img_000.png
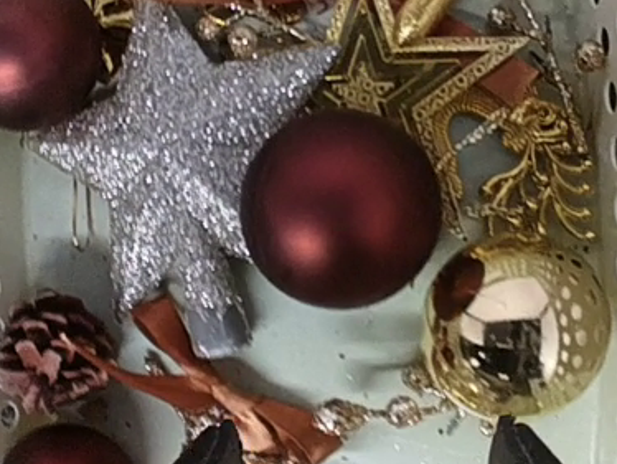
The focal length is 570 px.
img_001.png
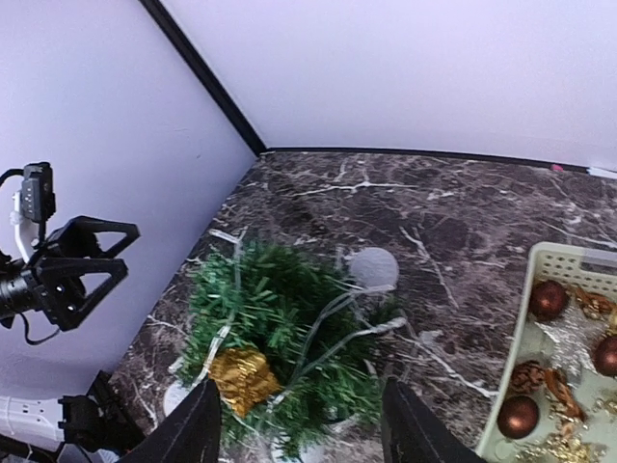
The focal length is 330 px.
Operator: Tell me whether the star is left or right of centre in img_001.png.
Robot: Right
